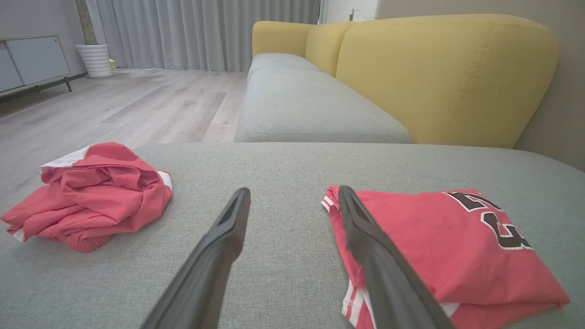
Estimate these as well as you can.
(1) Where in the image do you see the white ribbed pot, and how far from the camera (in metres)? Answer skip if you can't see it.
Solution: (95, 60), 2.53 m
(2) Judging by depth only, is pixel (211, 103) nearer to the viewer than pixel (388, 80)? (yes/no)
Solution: no
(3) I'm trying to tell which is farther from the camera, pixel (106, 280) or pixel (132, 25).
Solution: pixel (132, 25)
